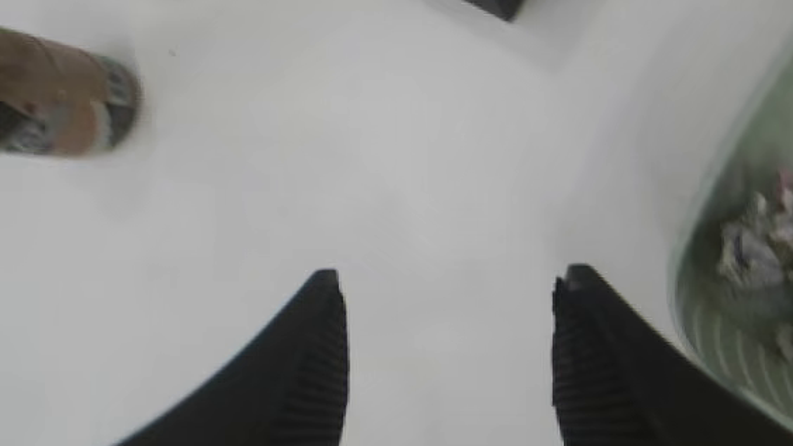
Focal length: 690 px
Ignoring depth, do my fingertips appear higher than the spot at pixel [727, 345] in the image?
Yes.
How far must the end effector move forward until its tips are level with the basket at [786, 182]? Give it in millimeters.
140 mm more.
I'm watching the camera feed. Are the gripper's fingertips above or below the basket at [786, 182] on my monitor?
In the photo, the gripper's fingertips are below the basket at [786, 182].
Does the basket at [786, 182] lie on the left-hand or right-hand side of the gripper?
My answer: right.
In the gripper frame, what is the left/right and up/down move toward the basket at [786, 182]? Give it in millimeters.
The gripper should go 137 mm right and 55 mm down.
